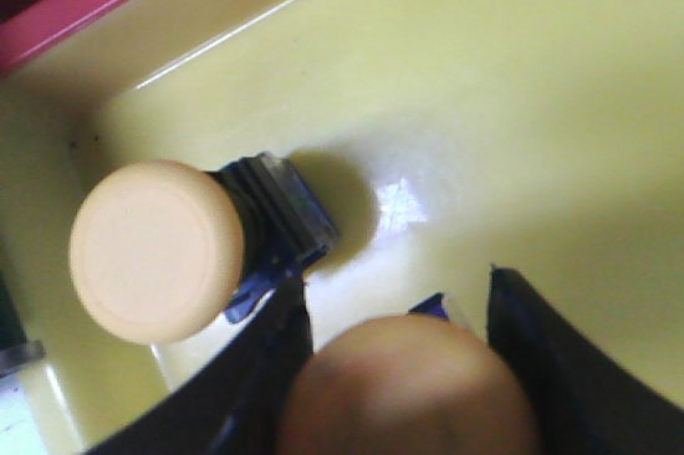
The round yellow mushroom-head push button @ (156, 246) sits 137 millimeters from the camera.
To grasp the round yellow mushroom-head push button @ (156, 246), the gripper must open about 39 millimeters.
